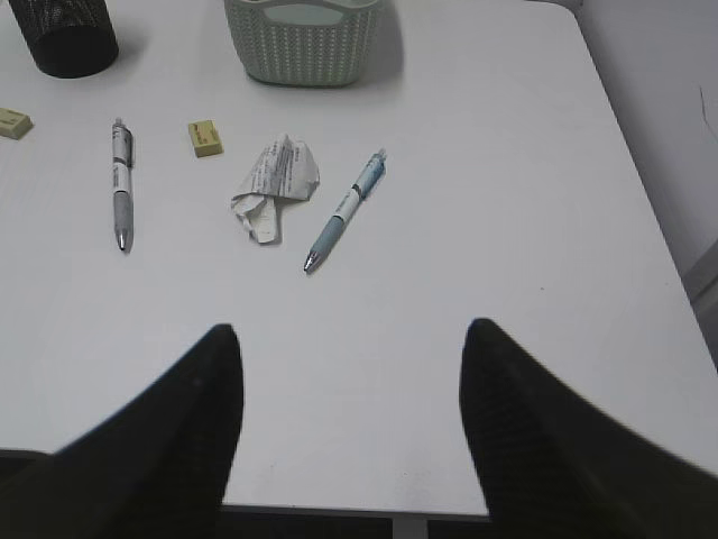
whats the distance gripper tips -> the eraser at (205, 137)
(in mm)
393 mm.
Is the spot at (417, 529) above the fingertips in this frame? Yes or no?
No.
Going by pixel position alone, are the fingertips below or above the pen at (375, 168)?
Below.
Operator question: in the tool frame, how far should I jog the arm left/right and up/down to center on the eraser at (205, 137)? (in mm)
121 mm left, then 35 mm down.
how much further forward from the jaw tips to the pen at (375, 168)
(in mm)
352 mm.
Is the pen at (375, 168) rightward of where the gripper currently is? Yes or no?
Yes.
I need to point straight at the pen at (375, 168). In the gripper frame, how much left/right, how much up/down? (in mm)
23 mm right, then 58 mm down.
